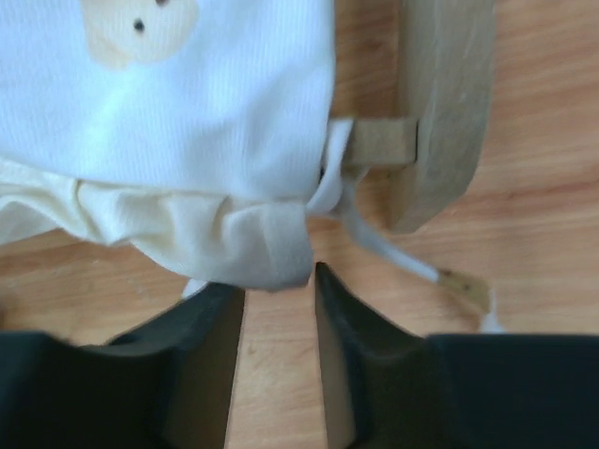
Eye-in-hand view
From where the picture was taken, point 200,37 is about 10.2 cm away.
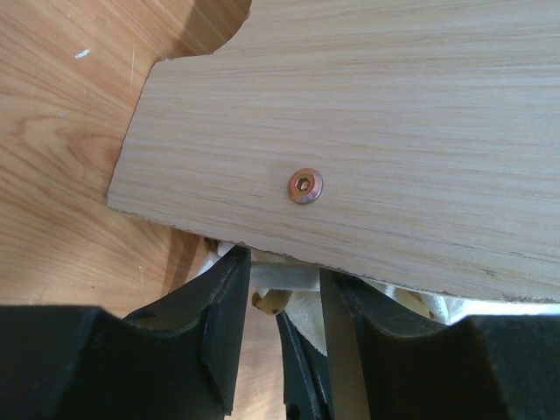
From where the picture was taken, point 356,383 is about 6.8 cm away.
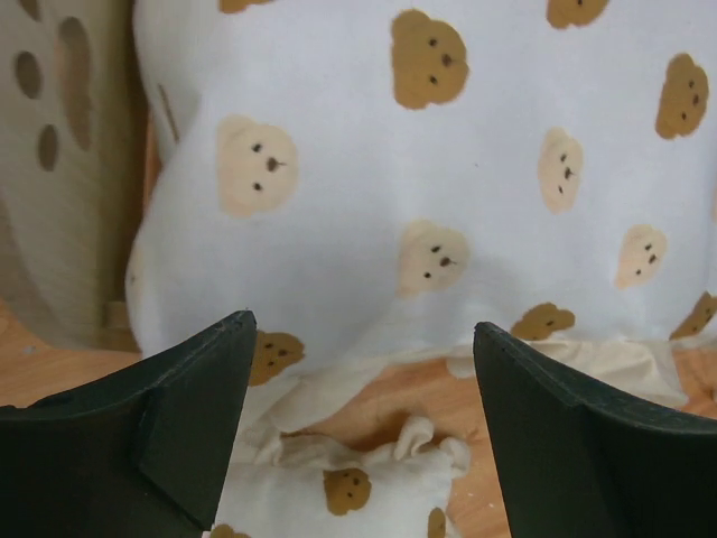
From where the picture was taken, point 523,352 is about 11.1 cm away.
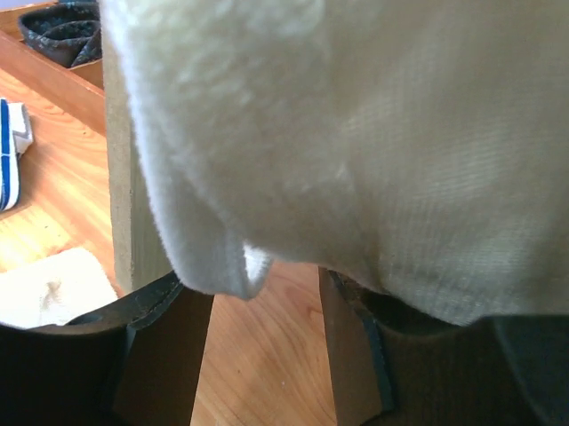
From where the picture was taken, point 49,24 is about 34.1 cm away.
